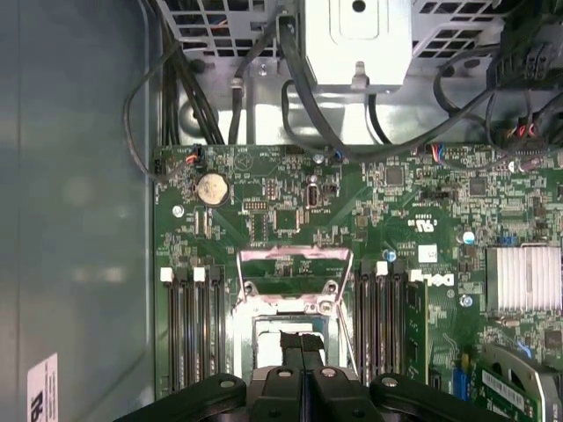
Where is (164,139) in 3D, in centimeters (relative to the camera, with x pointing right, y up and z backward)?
(-8.2, 5.4, -24.7)

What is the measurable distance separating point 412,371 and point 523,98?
21.1 centimetres

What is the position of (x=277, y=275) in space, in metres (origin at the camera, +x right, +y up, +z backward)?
(-0.002, -0.040, -0.236)

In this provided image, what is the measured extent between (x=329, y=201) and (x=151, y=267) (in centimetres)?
12.7

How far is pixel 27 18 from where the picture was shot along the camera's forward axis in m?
0.119

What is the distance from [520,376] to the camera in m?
0.183

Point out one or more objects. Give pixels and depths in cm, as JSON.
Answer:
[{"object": "hinged load plate", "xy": [295, 261], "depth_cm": 23.6}, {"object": "motherboard", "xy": [291, 189], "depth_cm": 23.7}]

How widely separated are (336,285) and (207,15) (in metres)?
0.179

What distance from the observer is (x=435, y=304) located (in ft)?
0.782

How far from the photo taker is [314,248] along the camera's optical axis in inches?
9.26

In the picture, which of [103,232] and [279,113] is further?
[279,113]

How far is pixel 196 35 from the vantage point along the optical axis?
213 millimetres

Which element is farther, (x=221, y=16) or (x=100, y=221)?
(x=221, y=16)

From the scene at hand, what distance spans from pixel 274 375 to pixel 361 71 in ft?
0.427

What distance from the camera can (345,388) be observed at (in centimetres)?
10.1

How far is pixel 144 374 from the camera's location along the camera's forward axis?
220 mm

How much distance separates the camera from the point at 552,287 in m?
0.232

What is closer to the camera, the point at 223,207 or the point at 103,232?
the point at 103,232
